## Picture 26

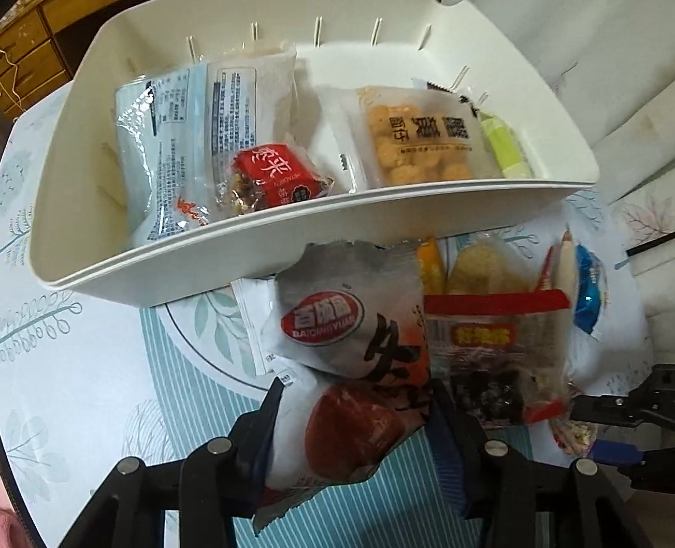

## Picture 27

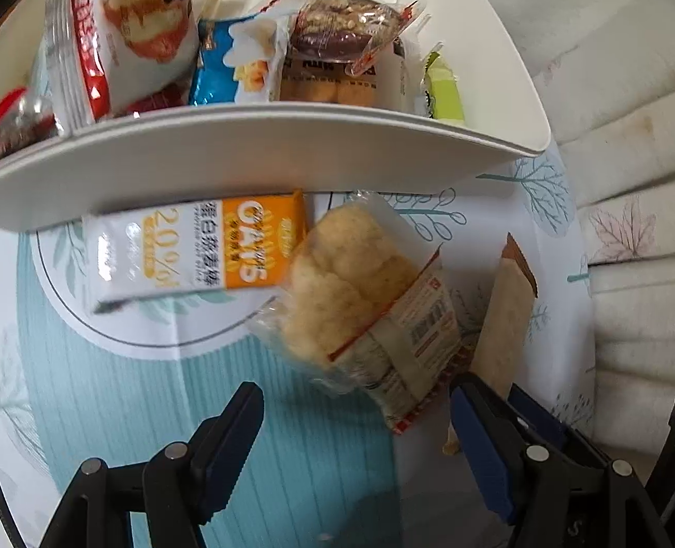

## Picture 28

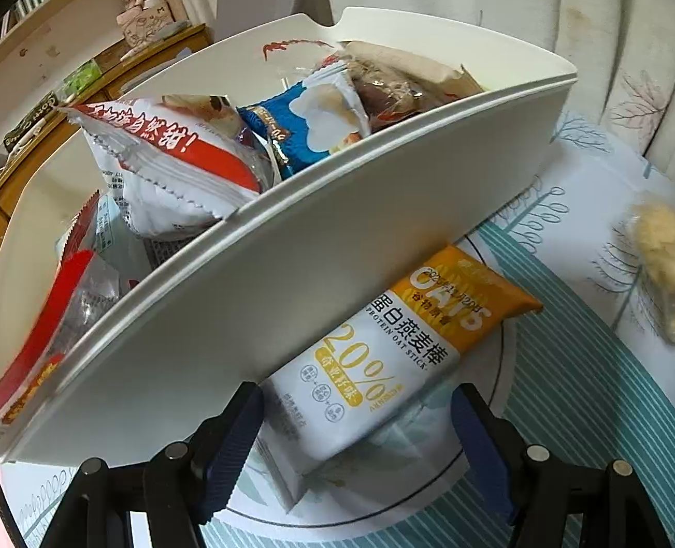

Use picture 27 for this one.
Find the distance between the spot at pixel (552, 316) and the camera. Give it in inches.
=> 8.3
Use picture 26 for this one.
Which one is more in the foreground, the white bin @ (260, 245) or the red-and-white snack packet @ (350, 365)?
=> red-and-white snack packet
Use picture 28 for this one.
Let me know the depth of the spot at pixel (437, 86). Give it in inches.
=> 5.8
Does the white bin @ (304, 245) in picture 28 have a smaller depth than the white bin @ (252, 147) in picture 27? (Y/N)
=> Y
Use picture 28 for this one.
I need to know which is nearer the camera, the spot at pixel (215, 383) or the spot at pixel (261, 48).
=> spot at pixel (215, 383)
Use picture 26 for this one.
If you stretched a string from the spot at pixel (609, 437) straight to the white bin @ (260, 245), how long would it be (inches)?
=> 12.6
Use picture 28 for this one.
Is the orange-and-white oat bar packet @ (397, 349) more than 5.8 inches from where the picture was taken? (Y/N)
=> N
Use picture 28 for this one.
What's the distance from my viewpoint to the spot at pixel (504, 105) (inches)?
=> 3.3
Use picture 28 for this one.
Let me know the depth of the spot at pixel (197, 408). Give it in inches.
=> 3.9
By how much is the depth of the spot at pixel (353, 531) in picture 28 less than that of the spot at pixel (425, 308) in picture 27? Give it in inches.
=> 1.8
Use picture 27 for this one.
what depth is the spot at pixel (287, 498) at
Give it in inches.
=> 5.7
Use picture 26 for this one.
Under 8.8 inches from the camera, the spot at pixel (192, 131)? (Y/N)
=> Y
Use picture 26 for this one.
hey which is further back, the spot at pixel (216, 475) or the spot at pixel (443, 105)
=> spot at pixel (443, 105)
